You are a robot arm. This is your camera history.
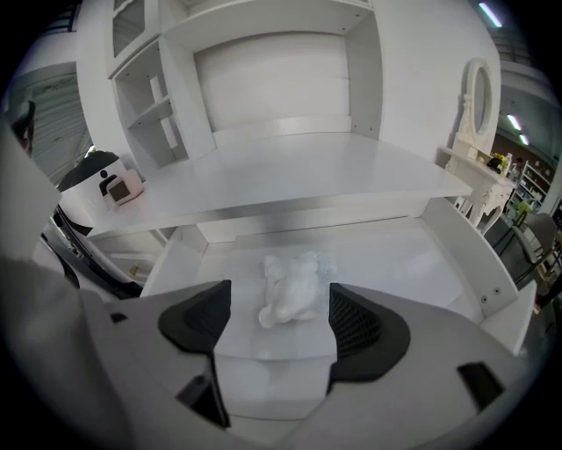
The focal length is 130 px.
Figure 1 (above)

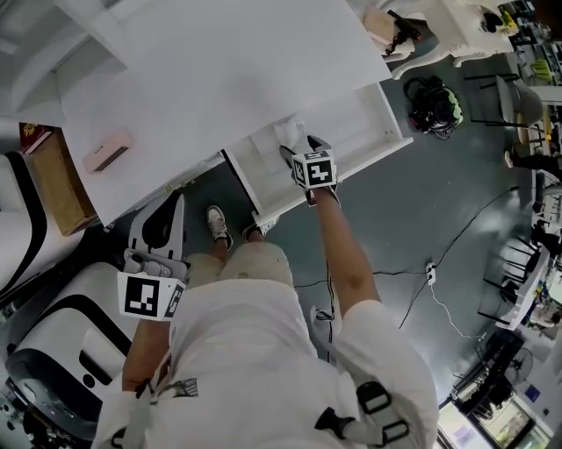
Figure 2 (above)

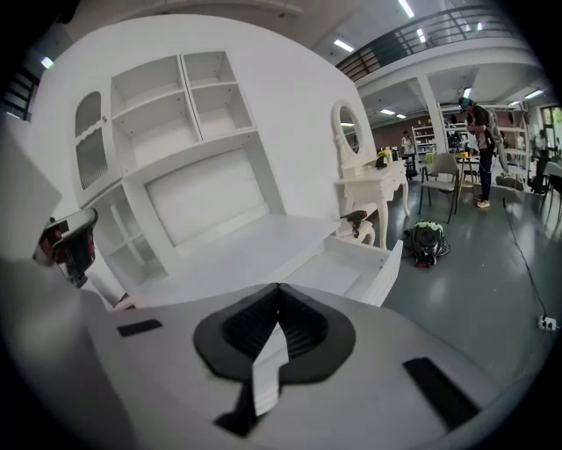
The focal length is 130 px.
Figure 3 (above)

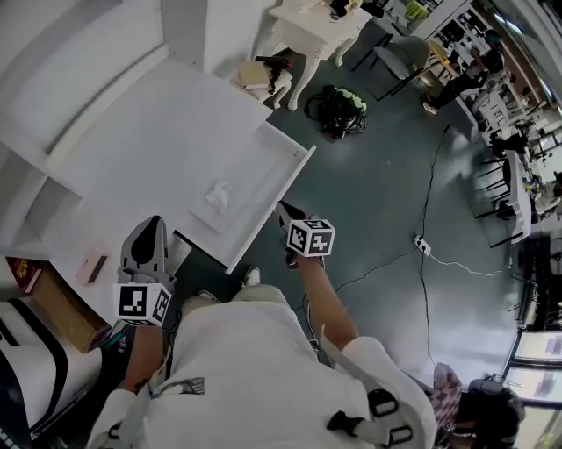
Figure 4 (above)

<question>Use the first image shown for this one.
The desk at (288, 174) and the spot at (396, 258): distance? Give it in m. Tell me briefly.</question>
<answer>0.226 m</answer>
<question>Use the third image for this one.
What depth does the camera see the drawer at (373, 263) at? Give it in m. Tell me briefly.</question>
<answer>0.367 m.</answer>
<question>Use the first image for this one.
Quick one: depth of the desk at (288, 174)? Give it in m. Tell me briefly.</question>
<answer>Roughly 0.174 m from the viewpoint.</answer>
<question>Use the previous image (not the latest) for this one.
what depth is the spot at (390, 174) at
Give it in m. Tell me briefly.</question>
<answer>About 0.965 m from the camera.</answer>
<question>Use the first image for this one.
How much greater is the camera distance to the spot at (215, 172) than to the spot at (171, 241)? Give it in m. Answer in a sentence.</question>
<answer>Depth difference is 0.062 m.</answer>
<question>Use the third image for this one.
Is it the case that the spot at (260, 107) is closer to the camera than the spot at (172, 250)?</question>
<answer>no</answer>
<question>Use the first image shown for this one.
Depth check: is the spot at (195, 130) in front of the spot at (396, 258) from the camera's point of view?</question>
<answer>no</answer>
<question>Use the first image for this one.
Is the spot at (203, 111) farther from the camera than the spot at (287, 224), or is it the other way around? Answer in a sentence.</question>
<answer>The spot at (203, 111) lies farther out.</answer>
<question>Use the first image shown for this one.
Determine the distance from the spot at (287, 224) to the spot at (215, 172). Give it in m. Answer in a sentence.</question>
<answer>The distance is about 0.173 m.</answer>
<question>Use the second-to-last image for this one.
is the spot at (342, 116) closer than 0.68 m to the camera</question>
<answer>no</answer>
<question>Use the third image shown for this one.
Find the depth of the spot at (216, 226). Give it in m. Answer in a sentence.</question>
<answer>Its depth is about 0.787 m.</answer>
